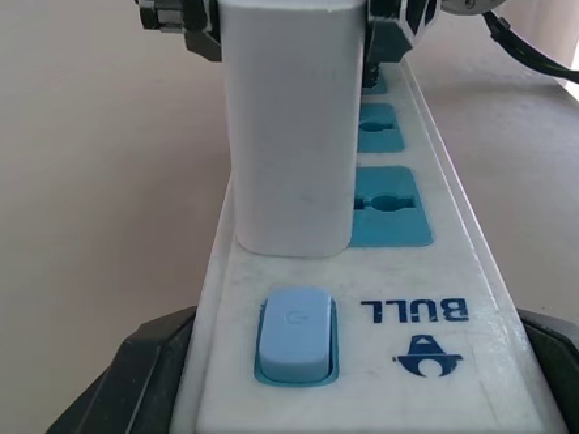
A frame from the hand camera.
For my lab report, what is the width of the pale blue rocker switch? Report lengths in cm. 1.2cm
Give the depth of the pale blue rocker switch relative to the camera. Report lengths in cm. 8.2cm
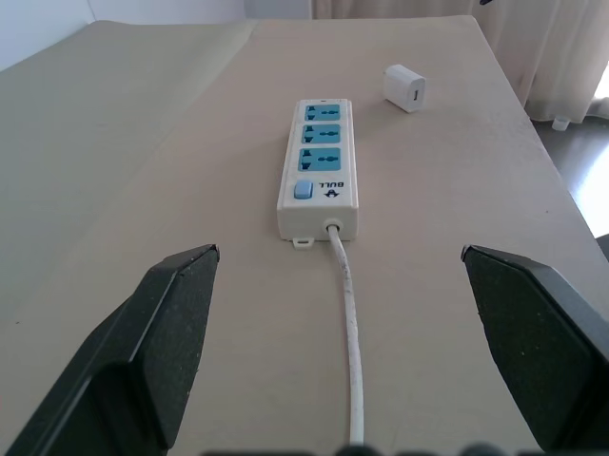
For my lab report, what is the width of the strip? Report lengths in cm. 5.4cm
Give the depth of the strip relative to the camera. Report lengths in cm. 28.1cm
